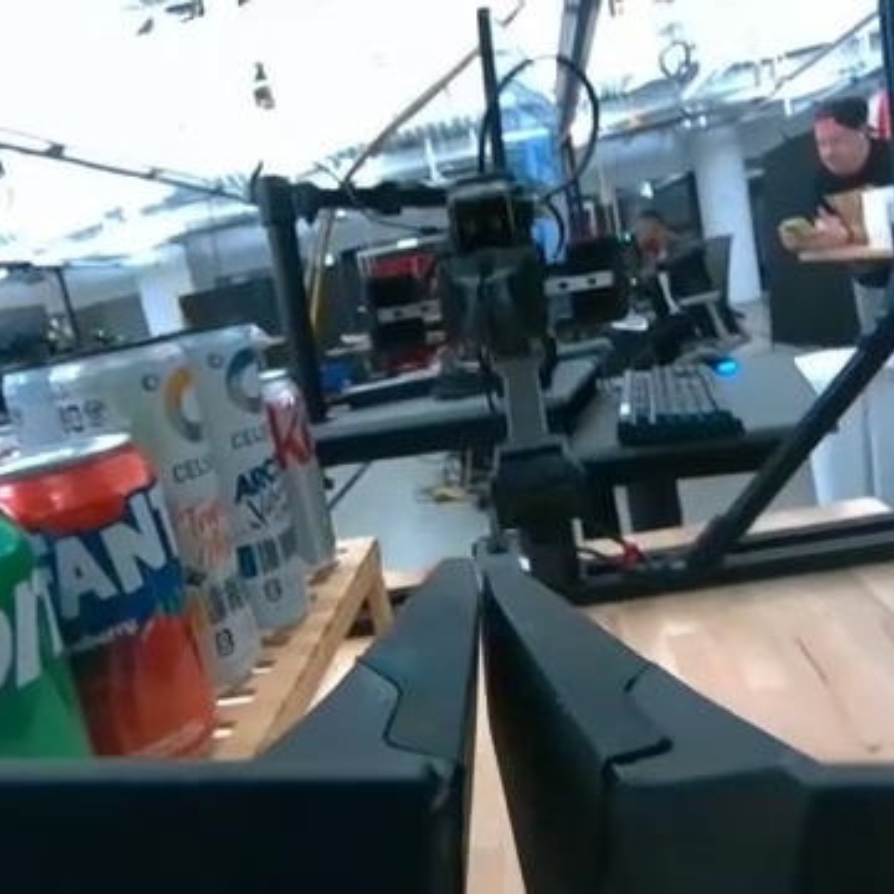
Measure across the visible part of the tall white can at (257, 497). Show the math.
True span ~ 15.1 cm
Opposite edges: (213, 331), (292, 623)
Span in the image = sqrt((292 - 213)**2 + (623 - 331)**2) = 302 px
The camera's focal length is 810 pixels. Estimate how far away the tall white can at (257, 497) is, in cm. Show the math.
Depth = focal length * true span / span in the image = 810 * 15.1 / 302 = 40.5 cm
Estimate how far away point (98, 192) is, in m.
4.825
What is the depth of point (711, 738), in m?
0.060
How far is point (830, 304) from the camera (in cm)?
396.6
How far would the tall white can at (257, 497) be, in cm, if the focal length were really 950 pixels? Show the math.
Depth = focal length * true span / span in the image = 950 * 15.1 / 302 = 47.5 cm
